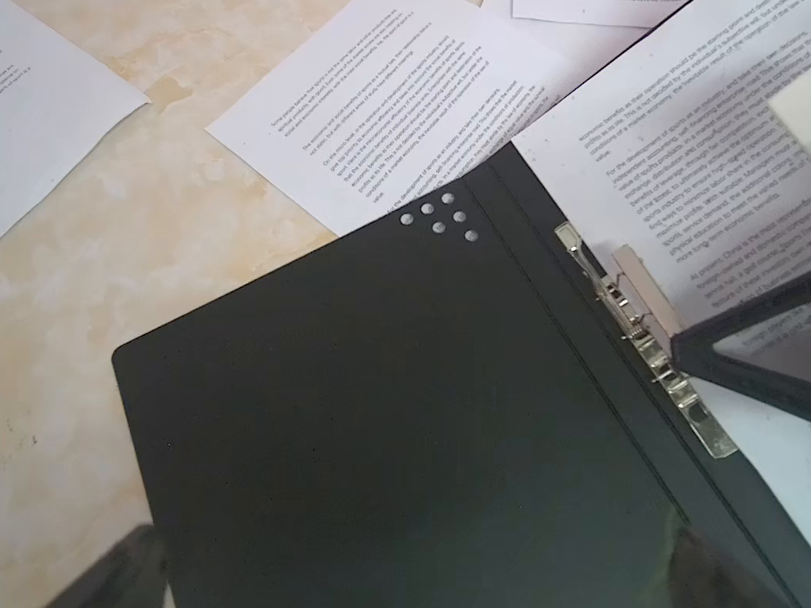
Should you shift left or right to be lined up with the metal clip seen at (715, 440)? Aligning the TCP with the metal clip seen at (715, 440) requires a shift to the right.
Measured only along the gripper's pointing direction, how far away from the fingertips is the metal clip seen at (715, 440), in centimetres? The approach depth from the fingertips to the metal clip seen at (715, 440) is about 13.0 cm.
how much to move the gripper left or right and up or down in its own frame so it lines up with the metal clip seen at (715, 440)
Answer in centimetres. Aligning the claw with the metal clip seen at (715, 440) in the tool frame takes 15.1 cm to the right and 10.5 cm down.
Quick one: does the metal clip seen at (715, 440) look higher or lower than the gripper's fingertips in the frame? In the frame, the metal clip seen at (715, 440) appears higher than the gripper's fingertips.
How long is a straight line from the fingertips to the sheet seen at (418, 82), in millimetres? Measured from the fingertips, the sheet seen at (418, 82) is 337 mm away.
